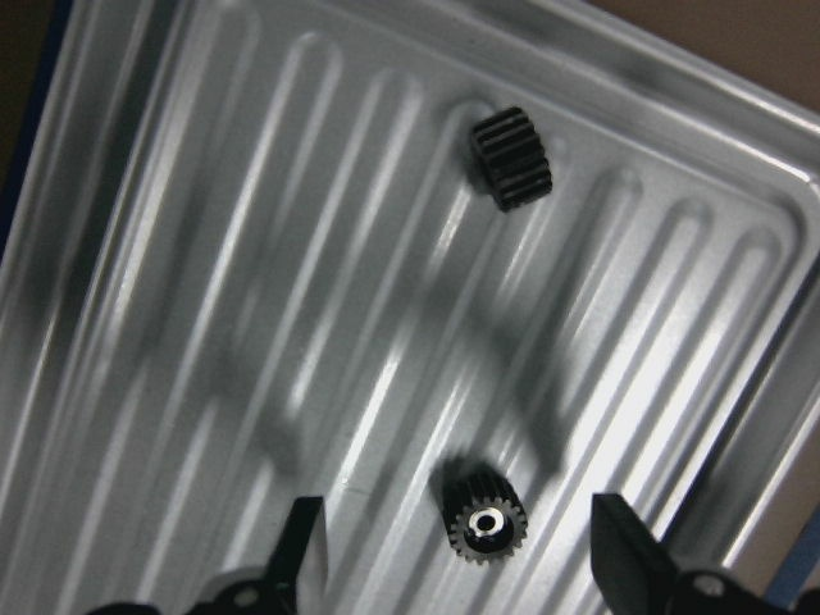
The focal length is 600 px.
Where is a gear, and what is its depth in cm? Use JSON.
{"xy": [484, 518], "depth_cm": 16.1}
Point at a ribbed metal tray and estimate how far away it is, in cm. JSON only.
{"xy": [269, 295], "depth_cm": 15.3}
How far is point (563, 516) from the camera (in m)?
0.168
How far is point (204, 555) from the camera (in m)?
0.169
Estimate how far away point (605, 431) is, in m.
0.163
